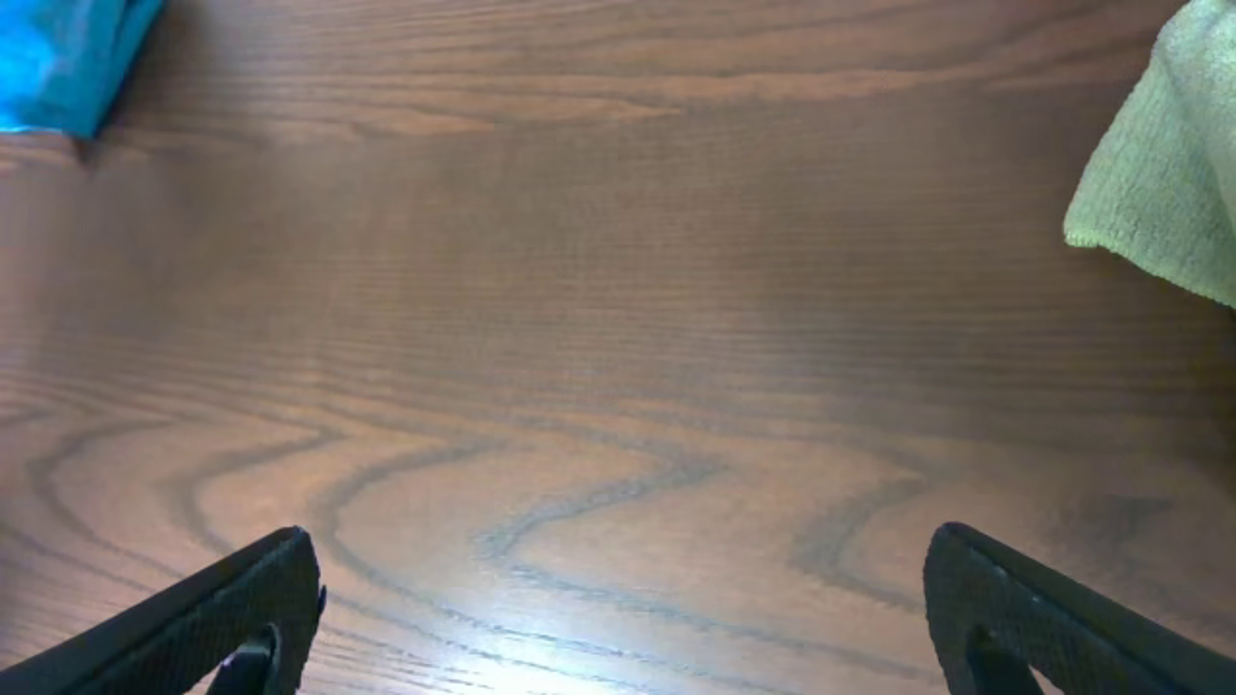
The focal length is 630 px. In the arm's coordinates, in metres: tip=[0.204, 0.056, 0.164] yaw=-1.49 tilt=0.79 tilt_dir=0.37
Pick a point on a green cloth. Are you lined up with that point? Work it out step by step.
Green cloth: pixel (1155, 190)
Going straight down, the gripper lands at: (731, 564)
Gap right in the image ~ 0.171 m
Gap up in the image ~ 0.138 m
Image right, in the arm's axes = (cos(yaw), sin(yaw)) = (cos(-1.49), sin(-1.49)) = (0.081, -0.997)
Image up, in the arm's axes = (-sin(yaw), cos(yaw)) = (0.997, 0.081)
Move = gap right * image right + gap up * image up = 0.171 * (0.081, -0.997) + 0.138 * (0.997, 0.081) = (0.151, -0.159) m
Goal = tip + move = (0.204, 0.056) + (0.151, -0.159) = (0.355, -0.103) m
Length of the move = sqrt(0.151**2 + (-0.159)**2) = 0.219 m
Lined up (within 0.02 m)? 0.219 >= 0.02, so no
